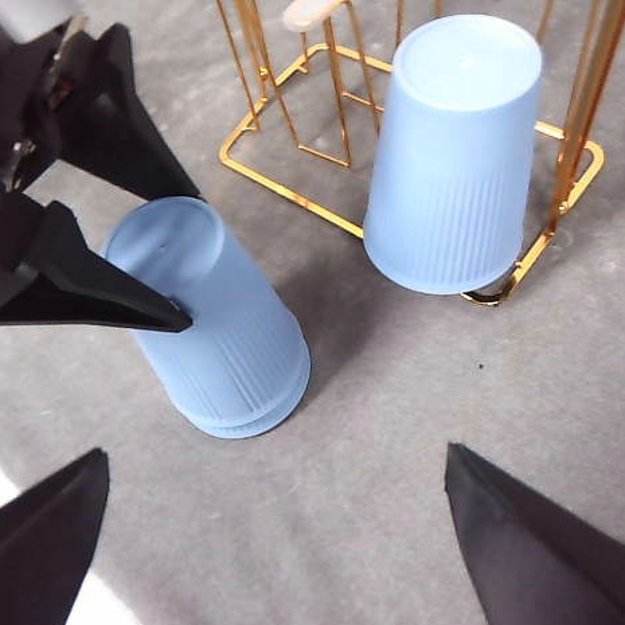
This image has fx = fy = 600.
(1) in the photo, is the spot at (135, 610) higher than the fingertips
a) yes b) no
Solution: b
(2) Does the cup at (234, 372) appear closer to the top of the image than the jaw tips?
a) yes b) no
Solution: a
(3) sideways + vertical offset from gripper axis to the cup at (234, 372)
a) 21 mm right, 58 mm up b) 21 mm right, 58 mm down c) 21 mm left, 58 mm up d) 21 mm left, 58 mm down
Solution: d
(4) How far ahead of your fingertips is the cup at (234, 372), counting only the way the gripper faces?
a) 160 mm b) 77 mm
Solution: a
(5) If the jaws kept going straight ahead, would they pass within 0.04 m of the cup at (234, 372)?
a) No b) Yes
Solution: a
